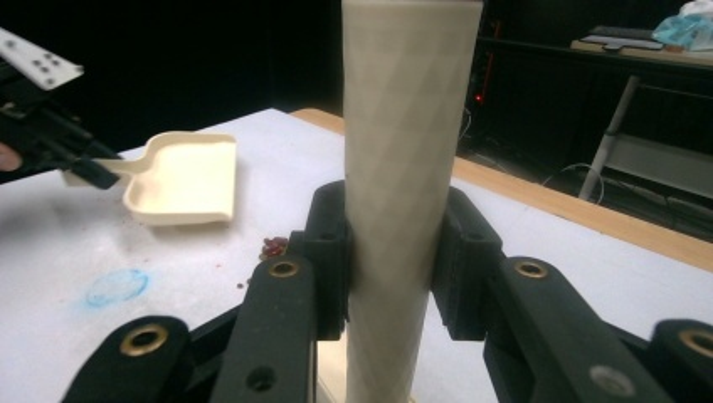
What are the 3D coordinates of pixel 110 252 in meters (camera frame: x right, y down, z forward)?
(-0.242, 0.051, 0.358)

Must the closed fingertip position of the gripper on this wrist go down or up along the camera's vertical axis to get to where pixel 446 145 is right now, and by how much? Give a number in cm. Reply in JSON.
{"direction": "up", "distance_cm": 1.8}

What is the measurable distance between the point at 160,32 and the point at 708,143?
184.8cm

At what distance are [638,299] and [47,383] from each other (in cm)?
46.4

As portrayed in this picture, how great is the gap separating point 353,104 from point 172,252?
349 millimetres

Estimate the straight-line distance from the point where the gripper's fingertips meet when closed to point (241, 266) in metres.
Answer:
0.27

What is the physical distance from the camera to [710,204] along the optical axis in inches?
60.46

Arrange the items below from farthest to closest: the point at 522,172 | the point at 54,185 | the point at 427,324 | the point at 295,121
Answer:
the point at 522,172 → the point at 295,121 → the point at 54,185 → the point at 427,324

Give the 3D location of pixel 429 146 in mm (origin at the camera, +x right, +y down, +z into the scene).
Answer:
(14, -10, 70)

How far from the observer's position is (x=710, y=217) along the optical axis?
60.60 inches

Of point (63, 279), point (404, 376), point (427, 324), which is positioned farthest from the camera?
point (63, 279)

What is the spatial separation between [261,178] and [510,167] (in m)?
1.68

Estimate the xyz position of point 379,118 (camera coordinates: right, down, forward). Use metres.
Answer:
(0.004, -0.015, 0.068)

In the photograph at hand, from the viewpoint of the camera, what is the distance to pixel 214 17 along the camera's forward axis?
119.0cm

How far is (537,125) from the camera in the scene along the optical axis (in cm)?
173.3

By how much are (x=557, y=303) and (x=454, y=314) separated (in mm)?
24

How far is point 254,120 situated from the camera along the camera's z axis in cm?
65.9

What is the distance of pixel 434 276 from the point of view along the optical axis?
0.09 meters

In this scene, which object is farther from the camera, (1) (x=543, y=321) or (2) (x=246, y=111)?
(2) (x=246, y=111)

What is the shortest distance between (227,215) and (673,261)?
1.469 feet

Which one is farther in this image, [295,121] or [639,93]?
[639,93]

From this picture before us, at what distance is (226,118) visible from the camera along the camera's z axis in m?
1.37

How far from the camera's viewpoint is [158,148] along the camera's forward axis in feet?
1.51

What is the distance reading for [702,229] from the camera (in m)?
1.51

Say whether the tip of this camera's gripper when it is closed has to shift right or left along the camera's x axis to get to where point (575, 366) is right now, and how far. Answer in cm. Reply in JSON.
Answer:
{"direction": "right", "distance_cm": 2.1}

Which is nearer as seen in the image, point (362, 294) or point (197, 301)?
point (362, 294)

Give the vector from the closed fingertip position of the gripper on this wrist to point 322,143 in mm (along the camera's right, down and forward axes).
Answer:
(-63, -99, 476)
